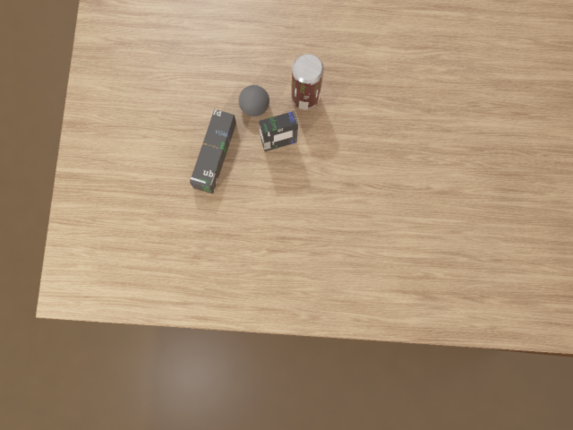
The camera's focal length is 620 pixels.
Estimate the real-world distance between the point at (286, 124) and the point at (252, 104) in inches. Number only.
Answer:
4.0
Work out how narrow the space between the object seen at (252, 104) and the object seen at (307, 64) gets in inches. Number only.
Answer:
1.6
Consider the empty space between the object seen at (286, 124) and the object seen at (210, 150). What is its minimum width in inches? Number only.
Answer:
2.1
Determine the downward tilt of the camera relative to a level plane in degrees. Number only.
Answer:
80
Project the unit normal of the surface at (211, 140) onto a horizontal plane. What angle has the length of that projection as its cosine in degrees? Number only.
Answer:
90
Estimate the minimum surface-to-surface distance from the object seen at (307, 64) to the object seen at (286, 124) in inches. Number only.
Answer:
1.7
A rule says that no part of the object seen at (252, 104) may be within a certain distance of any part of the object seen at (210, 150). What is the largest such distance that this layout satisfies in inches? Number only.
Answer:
0.8
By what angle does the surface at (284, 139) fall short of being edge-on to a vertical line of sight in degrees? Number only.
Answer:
0
